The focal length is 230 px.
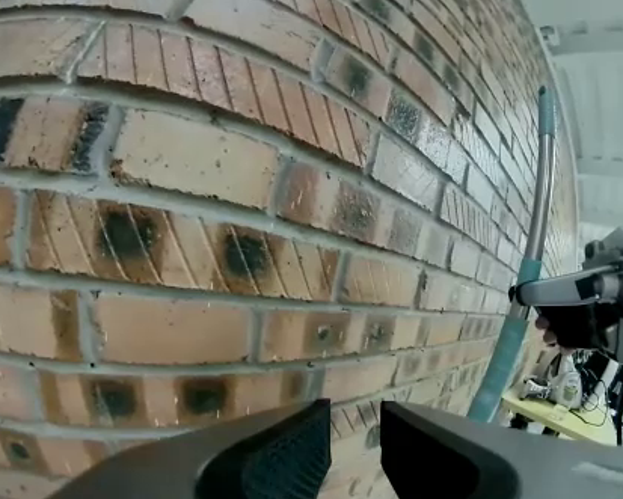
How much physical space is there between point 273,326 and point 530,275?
10.37 inches

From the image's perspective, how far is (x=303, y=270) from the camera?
0.193 meters

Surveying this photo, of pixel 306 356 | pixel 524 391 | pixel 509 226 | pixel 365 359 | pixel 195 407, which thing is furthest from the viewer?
pixel 524 391

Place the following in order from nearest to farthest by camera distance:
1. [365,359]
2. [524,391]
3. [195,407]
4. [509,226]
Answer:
1. [195,407]
2. [365,359]
3. [509,226]
4. [524,391]

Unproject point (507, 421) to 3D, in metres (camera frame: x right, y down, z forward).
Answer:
(1.474, 1.266, 1.012)

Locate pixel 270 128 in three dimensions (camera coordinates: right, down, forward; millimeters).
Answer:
(-32, -92, 171)

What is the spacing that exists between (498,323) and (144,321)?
699 millimetres

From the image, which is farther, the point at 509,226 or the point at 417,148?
the point at 509,226

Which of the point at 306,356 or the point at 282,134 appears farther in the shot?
the point at 306,356

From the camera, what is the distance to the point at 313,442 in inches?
2.78

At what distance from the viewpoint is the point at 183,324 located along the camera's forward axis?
0.498 feet

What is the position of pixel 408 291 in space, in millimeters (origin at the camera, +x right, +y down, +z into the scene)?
(117, 49, 257)

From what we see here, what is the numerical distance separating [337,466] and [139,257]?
34.8 cm

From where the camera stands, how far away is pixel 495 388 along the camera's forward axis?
16.4 centimetres

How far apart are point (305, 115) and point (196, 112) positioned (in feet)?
0.268

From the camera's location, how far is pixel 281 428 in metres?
0.061

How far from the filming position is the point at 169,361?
14.7 centimetres

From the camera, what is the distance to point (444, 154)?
0.268m

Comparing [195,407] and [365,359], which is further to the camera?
[365,359]

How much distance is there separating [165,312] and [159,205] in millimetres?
72

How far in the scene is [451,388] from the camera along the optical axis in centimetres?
36.6

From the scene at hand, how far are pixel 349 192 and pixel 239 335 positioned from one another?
0.508 feet

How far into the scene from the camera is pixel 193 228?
0.504ft
